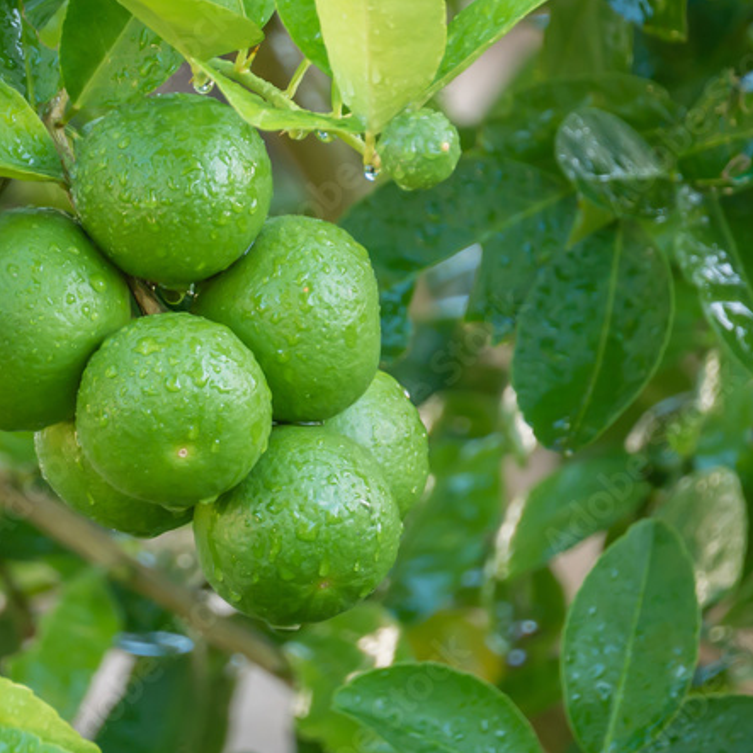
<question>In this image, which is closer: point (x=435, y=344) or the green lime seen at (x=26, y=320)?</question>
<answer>The green lime seen at (x=26, y=320)</answer>
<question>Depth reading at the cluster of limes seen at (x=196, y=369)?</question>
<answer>0.362 m</answer>
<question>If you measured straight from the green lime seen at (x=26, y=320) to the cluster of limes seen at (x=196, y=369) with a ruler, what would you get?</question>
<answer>0.036 m</answer>
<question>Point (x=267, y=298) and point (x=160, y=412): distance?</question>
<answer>0.037 m</answer>
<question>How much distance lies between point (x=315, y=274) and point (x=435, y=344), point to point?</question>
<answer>0.340 m</answer>
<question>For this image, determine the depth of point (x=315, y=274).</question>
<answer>0.381 m</answer>
